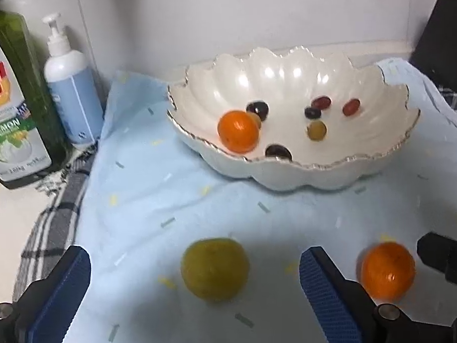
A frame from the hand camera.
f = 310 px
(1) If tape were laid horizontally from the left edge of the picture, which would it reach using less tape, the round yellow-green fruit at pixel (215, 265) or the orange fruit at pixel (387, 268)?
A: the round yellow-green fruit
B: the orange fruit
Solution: A
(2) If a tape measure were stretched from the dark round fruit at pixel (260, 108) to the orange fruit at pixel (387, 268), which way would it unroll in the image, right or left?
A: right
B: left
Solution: A
